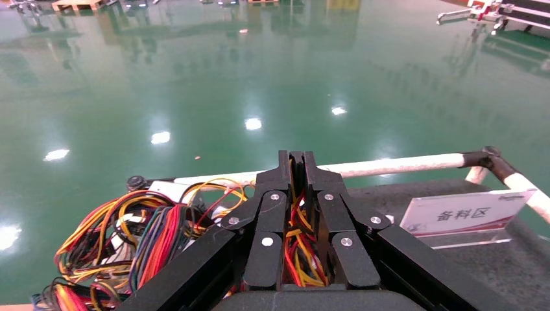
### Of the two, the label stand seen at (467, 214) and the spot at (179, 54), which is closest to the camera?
That would be the label stand seen at (467, 214).

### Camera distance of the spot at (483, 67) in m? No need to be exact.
Approximately 3.2 m.

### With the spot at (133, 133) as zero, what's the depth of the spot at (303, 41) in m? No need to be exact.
1.7 m, approximately.

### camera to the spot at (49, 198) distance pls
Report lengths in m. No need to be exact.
Approximately 1.7 m.

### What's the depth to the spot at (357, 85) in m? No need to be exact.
I'd say 2.9 m.

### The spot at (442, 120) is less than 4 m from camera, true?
yes

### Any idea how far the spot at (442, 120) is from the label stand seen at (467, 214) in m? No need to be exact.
About 2.3 m apart.

